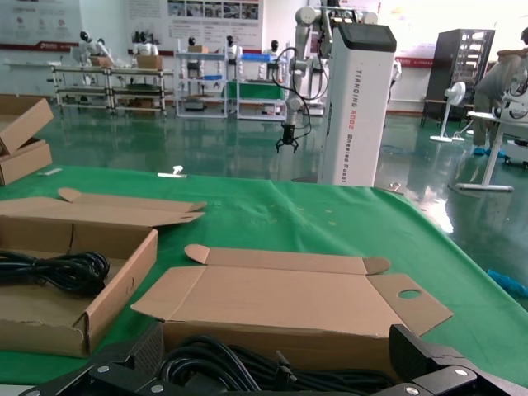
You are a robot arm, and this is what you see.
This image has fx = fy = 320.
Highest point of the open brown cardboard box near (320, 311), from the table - 5 centimetres
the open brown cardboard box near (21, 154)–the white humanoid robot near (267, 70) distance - 496 centimetres
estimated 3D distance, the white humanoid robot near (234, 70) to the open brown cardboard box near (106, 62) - 206 centimetres
